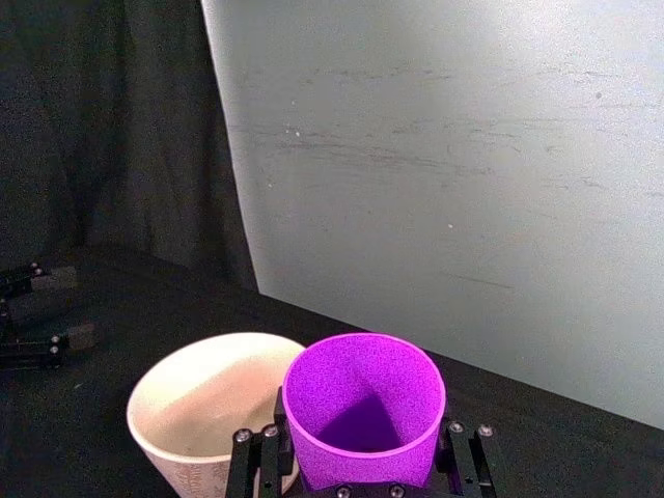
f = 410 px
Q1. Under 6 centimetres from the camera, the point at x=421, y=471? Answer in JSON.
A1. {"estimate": false}

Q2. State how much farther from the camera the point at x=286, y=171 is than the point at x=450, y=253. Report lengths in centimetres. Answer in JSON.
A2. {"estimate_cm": 14.9}

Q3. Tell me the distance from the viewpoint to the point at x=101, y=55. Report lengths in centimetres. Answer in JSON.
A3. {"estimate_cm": 74.6}

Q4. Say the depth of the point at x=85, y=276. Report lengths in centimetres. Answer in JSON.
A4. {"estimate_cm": 65.5}

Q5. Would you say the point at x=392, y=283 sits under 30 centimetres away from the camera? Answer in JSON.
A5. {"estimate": false}

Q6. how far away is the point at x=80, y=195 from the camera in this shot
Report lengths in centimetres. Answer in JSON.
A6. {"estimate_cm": 79.0}

